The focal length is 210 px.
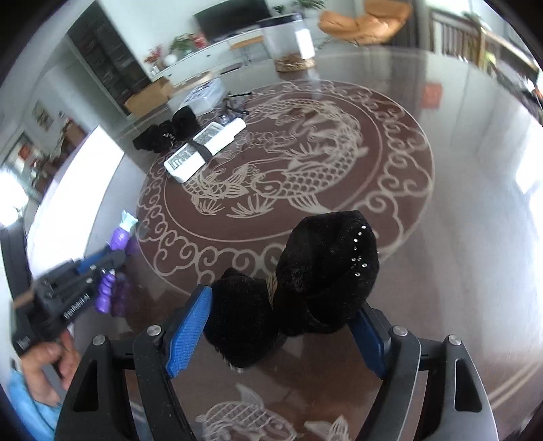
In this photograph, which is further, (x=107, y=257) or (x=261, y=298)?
(x=107, y=257)

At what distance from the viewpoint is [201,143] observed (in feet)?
0.719

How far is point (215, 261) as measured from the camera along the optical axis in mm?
161

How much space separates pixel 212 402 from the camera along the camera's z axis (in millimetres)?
110

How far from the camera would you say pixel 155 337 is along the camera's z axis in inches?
2.59

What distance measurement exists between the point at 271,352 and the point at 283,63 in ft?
1.394

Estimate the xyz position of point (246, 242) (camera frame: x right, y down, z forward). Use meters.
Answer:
(-0.022, 0.008, 0.161)

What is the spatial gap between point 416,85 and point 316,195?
0.269 meters

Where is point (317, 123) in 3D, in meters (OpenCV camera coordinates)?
(0.047, -0.119, 0.203)

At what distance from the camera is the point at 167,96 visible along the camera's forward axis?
2014mm

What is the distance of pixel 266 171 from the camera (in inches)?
7.44

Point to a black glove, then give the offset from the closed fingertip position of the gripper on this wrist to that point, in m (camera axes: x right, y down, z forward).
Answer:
[305, 282], offset (0.012, -0.015, -0.041)

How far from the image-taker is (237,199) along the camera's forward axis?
0.183 meters

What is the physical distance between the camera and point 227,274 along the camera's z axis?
5.71 inches

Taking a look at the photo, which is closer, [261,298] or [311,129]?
[261,298]

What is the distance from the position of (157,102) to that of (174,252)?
9.553 feet

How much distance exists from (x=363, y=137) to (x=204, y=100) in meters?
0.253

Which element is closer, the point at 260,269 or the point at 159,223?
the point at 260,269
